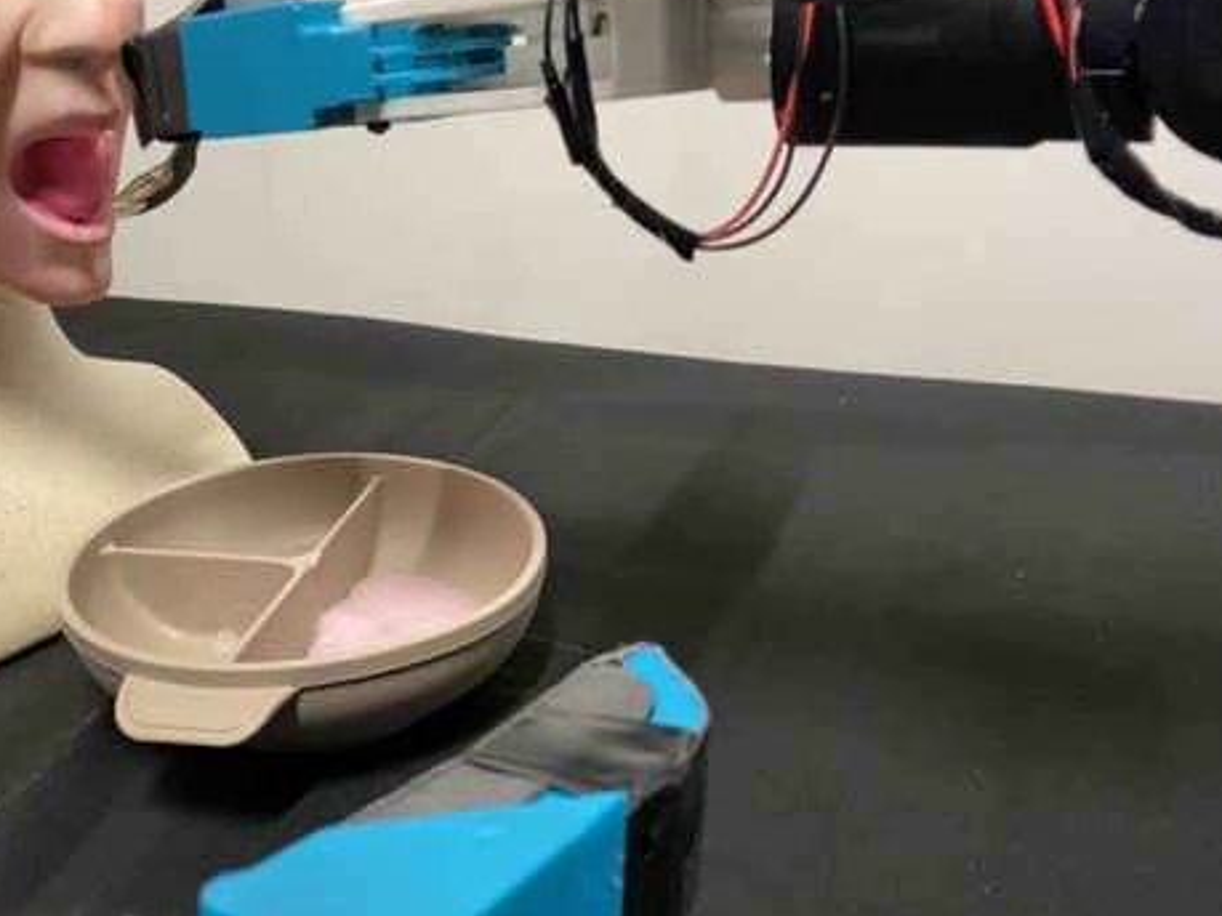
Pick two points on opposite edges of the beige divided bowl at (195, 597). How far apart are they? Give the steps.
True size ≈ 16.0 cm
Opposite edges: (65, 601), (536, 601)
Size in pixels = 536 − 65 = 471 px
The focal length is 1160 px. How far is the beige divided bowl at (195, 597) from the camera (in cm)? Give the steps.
Depth = focal length × true size ÷ size in pixels = 1160 × 16.0 ÷ 471 = 39.4 cm
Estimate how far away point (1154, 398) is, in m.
0.59
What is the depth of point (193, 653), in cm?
41.7
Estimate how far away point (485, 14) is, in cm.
31.0
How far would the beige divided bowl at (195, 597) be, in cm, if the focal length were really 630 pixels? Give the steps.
Depth = focal length × true size ÷ size in pixels = 630 × 16.0 ÷ 471 = 21.4 cm
